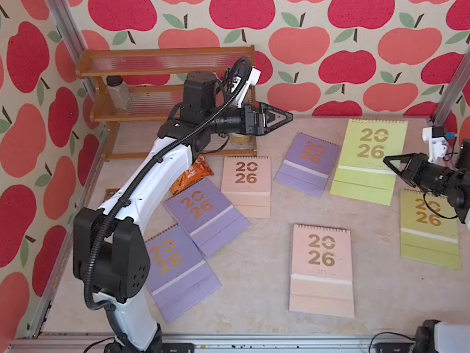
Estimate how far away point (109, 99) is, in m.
1.036
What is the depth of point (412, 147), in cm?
115.8
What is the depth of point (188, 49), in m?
1.036
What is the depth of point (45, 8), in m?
0.916
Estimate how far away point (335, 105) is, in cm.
124.0
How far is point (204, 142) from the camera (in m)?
0.651
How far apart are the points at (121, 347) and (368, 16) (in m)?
1.015
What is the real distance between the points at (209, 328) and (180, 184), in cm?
40.5
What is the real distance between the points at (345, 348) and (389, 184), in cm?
39.1
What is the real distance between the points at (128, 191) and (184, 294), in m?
0.445
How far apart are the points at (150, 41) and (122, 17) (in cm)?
9.7
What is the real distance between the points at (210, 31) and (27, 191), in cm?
64.3
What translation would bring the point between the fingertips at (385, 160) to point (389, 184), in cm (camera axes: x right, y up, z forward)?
0.0, -5.3, -2.7
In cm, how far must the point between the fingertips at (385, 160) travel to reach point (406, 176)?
9.7
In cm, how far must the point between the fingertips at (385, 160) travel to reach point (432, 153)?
11.0
